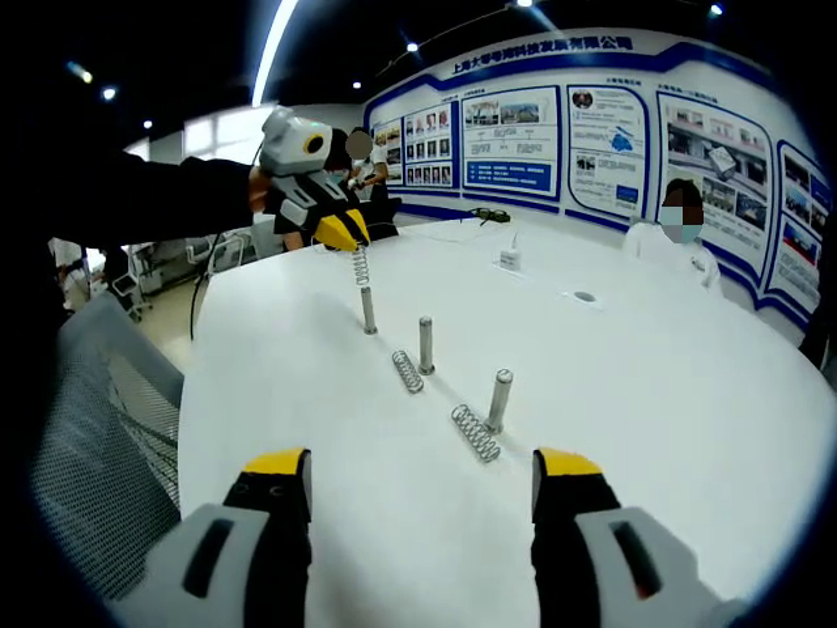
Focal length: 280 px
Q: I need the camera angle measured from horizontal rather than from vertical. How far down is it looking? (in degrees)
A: 29
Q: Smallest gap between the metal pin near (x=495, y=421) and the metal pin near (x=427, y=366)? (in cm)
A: 8
